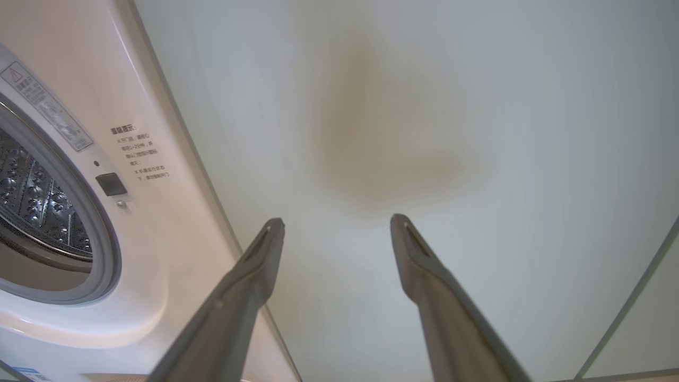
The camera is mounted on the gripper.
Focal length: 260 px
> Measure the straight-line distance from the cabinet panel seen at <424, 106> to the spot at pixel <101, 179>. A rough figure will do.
29 centimetres.
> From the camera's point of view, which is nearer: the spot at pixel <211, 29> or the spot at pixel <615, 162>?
The spot at pixel <211, 29>.
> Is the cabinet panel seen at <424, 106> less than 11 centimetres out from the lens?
No.
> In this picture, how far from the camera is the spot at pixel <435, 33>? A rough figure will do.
15 centimetres.
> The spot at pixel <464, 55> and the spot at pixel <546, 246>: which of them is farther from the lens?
The spot at pixel <546, 246>.
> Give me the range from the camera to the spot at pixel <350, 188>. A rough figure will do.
21 centimetres.
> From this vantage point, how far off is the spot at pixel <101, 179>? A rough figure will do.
23 centimetres.
